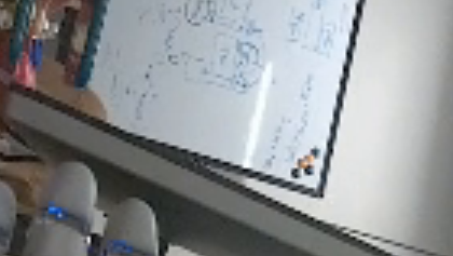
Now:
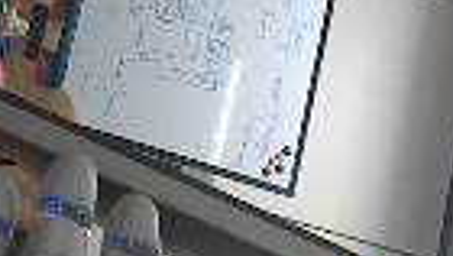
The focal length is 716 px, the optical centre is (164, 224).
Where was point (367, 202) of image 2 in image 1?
[398, 204]
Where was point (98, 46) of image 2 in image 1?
[127, 49]
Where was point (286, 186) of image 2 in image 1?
[315, 187]
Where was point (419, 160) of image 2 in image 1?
[451, 161]
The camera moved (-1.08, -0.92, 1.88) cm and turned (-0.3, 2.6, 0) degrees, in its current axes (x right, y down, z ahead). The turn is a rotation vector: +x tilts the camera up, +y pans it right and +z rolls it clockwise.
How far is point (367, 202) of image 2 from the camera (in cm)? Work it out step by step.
Match in image 1: (398, 204)
Lens distortion: small
Without the rotation = (398, 204) rotated by (0.3, -2.6, 0) degrees = (363, 201)
Parallax in x = 363 - 367 = -4 px, too small to triangulate
Depth by eye ≈ 235.2 cm
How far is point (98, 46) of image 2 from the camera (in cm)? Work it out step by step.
Match in image 1: (127, 49)
Lens distortion: small, but non-square pixels can throw off triangulation
Depth by eye ≈ 201.6 cm
